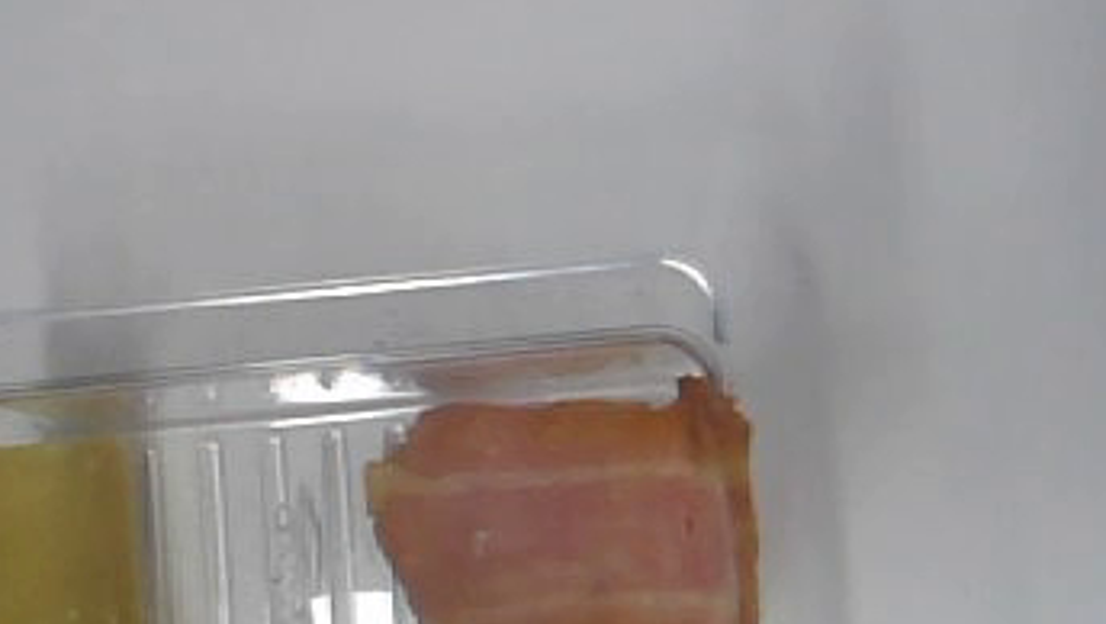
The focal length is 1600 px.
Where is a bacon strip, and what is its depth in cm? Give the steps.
Location: (564, 538)
Endpoints: (400, 575), (756, 546)
Size in the image = √((756 − 400)² + (575 − 546)²) = 357 px
Real size ≈ 6.0 cm
Distance = focal length × real size / size in the image = 1600 × 6.0 / 357 = 26.9 cm
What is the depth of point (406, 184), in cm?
27.9
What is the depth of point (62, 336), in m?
0.26
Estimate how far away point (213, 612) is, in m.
0.28
